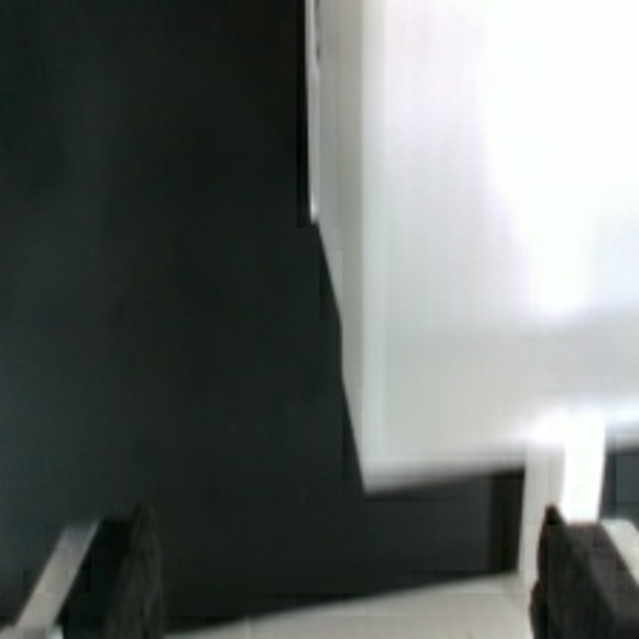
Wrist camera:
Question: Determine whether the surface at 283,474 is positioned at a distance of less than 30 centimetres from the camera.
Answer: yes

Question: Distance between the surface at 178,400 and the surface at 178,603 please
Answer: The surface at 178,400 and the surface at 178,603 sit about 6 centimetres from each other.

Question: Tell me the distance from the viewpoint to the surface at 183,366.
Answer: The distance between the camera and the surface at 183,366 comes out to 21 centimetres.

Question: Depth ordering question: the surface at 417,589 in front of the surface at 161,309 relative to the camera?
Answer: no

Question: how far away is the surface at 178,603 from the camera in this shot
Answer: Relative to the camera, the surface at 178,603 sits at a depth of 23 centimetres.

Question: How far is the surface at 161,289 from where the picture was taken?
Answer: Seen from the camera, the surface at 161,289 lies at a depth of 20 centimetres.

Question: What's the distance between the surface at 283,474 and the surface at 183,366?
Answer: The surface at 283,474 and the surface at 183,366 sit about 6 centimetres from each other.

